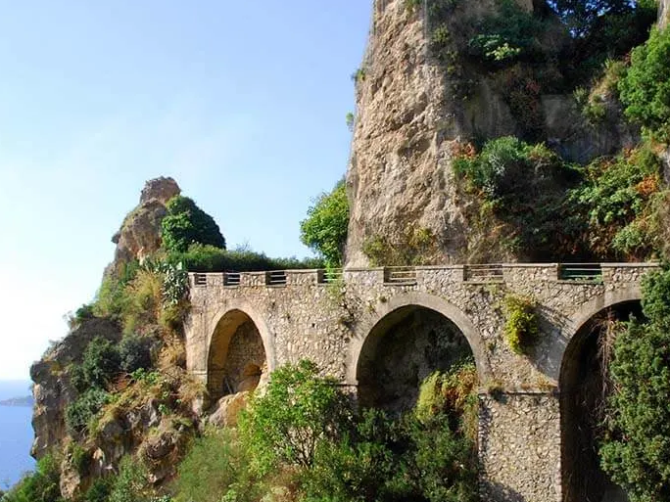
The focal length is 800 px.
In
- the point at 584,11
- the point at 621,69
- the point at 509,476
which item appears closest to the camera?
the point at 509,476

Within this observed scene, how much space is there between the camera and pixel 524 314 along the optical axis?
18.1 meters

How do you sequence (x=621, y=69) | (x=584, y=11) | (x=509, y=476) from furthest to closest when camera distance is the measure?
(x=584, y=11) > (x=621, y=69) > (x=509, y=476)

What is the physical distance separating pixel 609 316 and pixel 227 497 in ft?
34.0

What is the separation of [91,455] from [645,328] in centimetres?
1973

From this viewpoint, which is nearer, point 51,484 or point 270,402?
point 270,402

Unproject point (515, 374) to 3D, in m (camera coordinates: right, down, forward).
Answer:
(4.15, 2.83, 18.43)

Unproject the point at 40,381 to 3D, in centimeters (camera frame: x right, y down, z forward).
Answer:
(-1147, 507, 3114)

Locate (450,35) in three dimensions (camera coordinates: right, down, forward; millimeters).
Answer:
(3386, -6345, 23487)

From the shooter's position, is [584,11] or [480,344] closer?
[480,344]

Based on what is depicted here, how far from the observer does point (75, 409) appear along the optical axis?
2882 centimetres

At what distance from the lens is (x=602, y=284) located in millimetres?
17357

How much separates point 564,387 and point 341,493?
5.54 m

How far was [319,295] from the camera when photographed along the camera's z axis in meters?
22.2

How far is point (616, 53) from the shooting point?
24.2 metres

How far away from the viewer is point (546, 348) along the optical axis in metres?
18.0

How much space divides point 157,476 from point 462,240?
12.3 metres

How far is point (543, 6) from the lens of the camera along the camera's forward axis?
87.9 ft

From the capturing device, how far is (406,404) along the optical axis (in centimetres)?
2126

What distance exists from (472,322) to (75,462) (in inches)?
642

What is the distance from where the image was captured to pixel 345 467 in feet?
60.6

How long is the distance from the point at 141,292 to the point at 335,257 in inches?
294

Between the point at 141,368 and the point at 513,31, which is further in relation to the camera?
the point at 141,368
